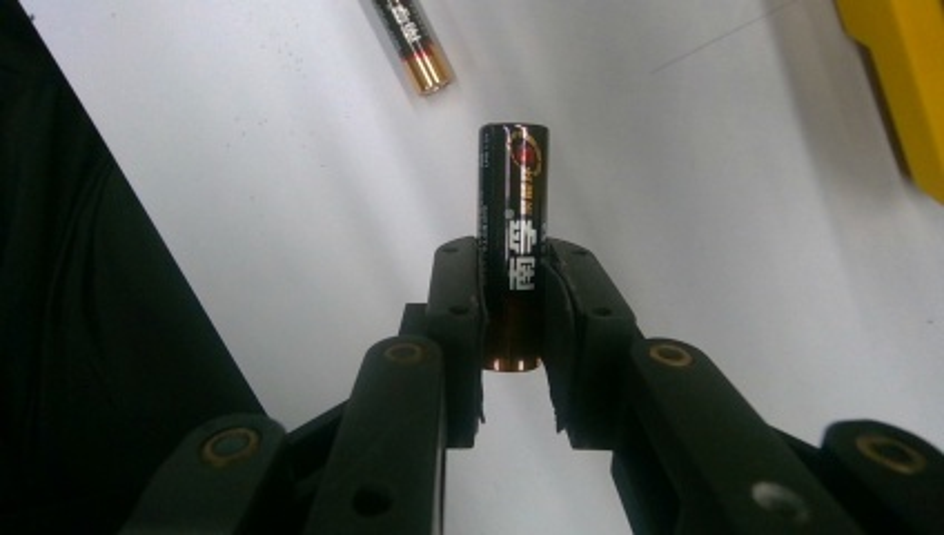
(1) how wide would u say the black-and-gold AA battery located at (513, 143) is
Solution: 1.4 cm
(2) Could you tell me how long the black-and-gold AA battery located at (513, 143) is in the real world?
Solution: 5.2 cm
